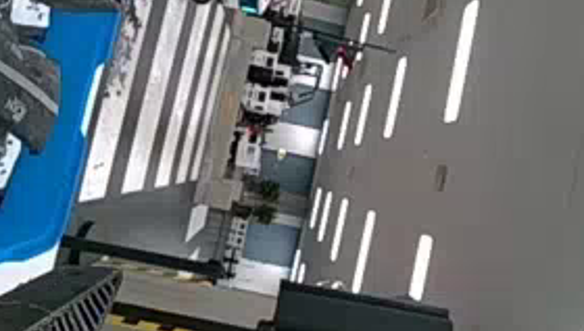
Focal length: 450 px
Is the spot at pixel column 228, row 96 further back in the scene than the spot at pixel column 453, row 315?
yep
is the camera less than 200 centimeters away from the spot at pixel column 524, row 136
nope
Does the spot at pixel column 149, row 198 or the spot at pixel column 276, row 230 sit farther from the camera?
the spot at pixel column 276, row 230
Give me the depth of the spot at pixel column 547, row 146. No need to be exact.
roughly 287 centimeters
